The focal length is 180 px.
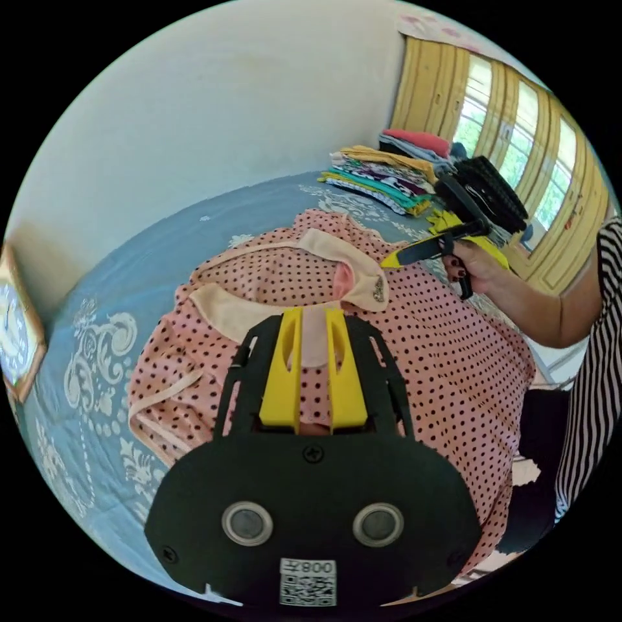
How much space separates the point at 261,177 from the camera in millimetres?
537

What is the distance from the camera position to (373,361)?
0.08 meters

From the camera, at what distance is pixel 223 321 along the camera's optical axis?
0.716 ft

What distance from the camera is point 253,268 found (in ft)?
0.91

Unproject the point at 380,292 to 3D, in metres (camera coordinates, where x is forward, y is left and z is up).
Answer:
(0.273, -0.104, 0.037)

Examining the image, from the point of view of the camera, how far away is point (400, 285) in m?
0.29

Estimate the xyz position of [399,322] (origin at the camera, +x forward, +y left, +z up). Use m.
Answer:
(0.253, -0.128, -0.010)

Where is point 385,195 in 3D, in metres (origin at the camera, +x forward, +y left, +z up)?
(0.504, -0.241, 0.401)

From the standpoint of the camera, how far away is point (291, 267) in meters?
0.29

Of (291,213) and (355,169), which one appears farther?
(355,169)

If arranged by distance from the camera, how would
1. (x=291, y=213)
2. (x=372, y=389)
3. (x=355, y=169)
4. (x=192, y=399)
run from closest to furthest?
(x=372, y=389), (x=192, y=399), (x=291, y=213), (x=355, y=169)

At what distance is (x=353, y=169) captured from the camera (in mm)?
497

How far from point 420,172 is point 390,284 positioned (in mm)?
409

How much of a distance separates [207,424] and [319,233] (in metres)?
0.34

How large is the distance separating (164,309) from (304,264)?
24.0 cm

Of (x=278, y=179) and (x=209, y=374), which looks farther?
(x=278, y=179)

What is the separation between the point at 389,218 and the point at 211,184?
0.56 meters

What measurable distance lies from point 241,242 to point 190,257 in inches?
4.12

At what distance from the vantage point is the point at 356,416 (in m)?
0.06

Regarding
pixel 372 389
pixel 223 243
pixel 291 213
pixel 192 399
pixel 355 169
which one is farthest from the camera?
pixel 355 169

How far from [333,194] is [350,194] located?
73 mm

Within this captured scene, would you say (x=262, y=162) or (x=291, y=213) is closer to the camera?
(x=291, y=213)

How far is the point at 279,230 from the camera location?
0.33 metres
